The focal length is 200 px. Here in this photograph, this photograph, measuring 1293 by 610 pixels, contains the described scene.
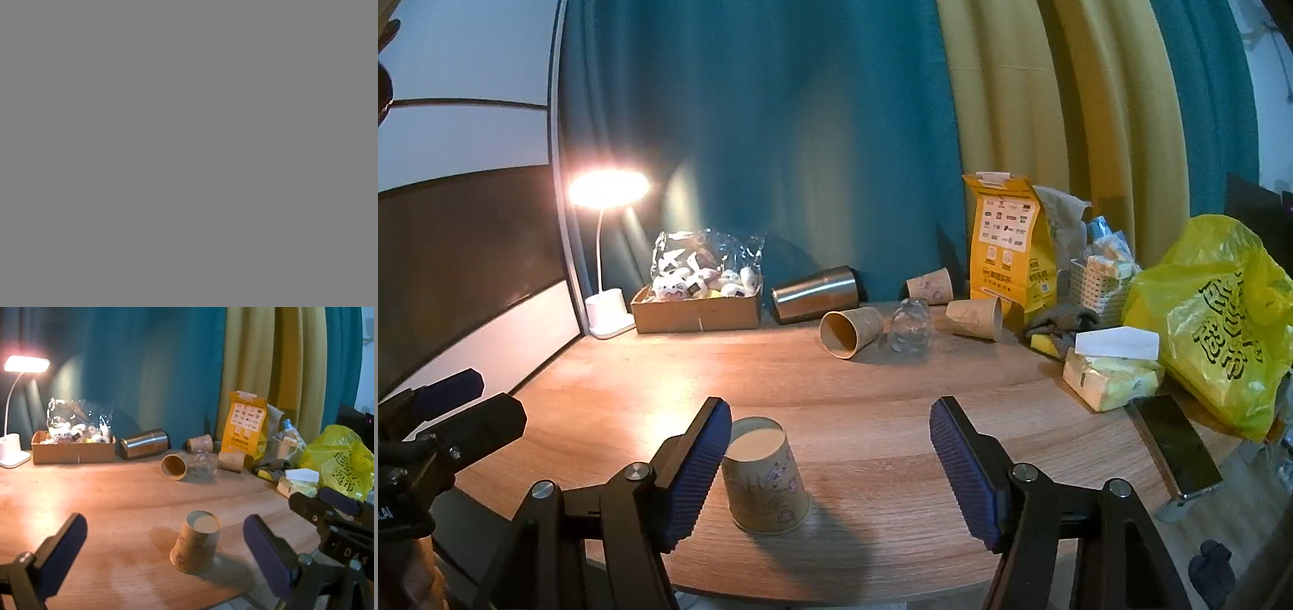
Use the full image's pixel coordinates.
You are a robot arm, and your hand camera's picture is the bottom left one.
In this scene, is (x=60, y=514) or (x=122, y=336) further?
(x=122, y=336)

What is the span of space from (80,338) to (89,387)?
16.7 cm

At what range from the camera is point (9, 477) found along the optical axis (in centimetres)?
36.9

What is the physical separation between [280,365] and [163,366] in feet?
1.796

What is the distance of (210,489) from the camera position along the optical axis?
53.3 centimetres

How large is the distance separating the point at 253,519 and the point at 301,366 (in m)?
0.881

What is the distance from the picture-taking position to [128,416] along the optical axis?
674 millimetres

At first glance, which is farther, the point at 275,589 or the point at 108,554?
the point at 108,554

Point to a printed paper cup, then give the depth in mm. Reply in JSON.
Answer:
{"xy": [196, 547], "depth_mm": 260}

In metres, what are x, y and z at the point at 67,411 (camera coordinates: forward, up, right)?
(0.515, 0.146, -0.353)

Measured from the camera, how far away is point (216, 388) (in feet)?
2.560

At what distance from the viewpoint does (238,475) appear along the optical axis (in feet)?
2.107

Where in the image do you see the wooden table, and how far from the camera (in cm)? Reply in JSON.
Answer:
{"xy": [86, 499], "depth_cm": 38.8}

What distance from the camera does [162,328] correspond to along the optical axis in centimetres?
57.3

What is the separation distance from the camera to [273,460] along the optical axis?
2.055 ft

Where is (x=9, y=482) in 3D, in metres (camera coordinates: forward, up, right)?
(0.352, -0.058, -0.436)

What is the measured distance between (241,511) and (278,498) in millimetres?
154

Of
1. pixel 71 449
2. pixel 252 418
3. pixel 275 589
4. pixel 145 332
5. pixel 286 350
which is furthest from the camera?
pixel 286 350

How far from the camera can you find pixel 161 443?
66.3 cm
